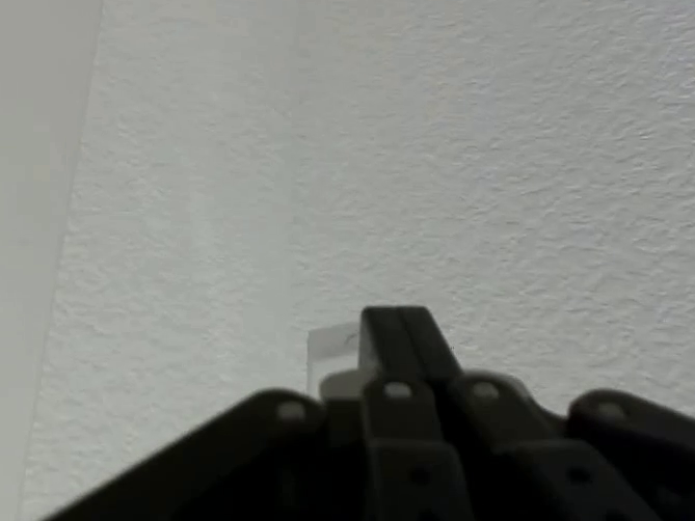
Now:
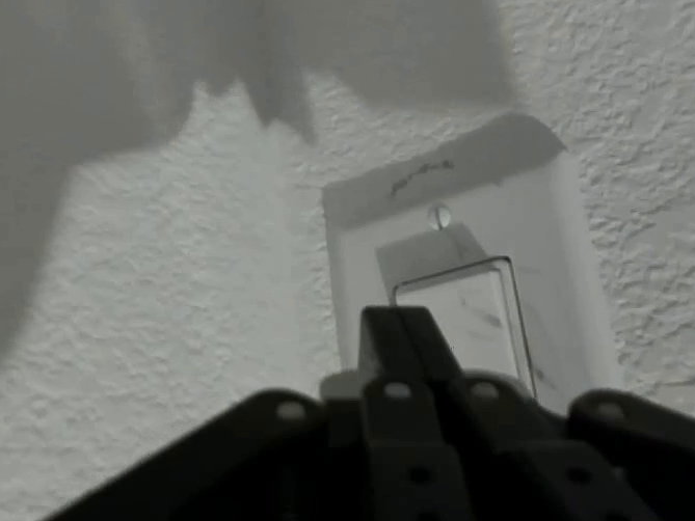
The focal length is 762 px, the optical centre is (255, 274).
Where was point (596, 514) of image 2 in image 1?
on the gripper
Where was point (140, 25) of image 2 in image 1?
[206, 228]
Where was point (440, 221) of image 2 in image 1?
hidden
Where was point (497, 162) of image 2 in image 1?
hidden
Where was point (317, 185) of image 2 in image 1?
[304, 329]
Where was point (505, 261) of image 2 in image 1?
hidden
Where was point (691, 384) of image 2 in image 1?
hidden
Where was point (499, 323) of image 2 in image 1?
hidden
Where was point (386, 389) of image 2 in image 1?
on the gripper
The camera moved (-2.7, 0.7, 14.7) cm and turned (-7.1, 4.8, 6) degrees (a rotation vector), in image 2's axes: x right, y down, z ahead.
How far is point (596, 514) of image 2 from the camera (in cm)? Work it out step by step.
Same point in image 1: it moves with the camera, so can't triangulate
Estimated depth ≈ 9.0 cm
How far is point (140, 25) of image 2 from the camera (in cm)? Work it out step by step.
Same point in image 1: (206, 228)
Lens distortion: small
Corrected for the turn = (206, 228) rotated by (7.1, -4.8, -6) degrees = (131, 140)
Shift in y = 140 - 25 = 115 px
Pixels from centre = 140 - 274 = -134 px
Depth = (focal length * move down - pixels from centre * move ahead) / shift = (762 * 0.7 - (-134) * 14.7) / 115 = (533.4 - (-1969.8)) / 115 = 2503.2 / 115 = 21.8 cm
